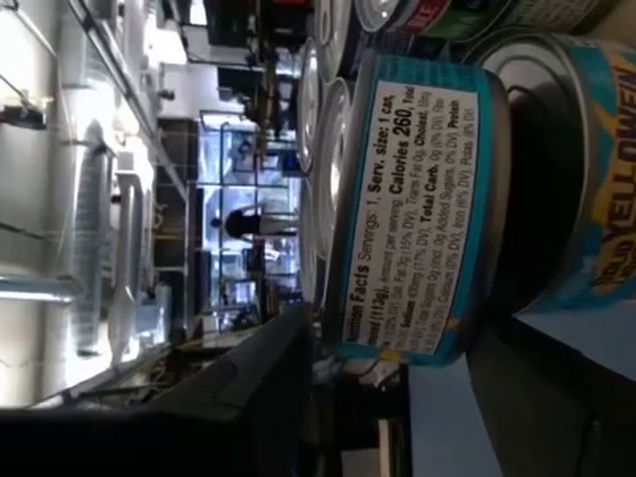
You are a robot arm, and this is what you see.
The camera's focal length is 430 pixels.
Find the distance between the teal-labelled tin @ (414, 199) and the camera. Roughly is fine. roughly 9 cm
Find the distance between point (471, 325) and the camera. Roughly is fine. roughly 9 cm
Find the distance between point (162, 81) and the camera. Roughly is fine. roughly 448 cm
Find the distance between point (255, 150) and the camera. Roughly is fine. roughly 474 cm
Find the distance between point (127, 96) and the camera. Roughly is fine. roughly 426 cm
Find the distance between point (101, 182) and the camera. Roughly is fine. roughly 406 cm
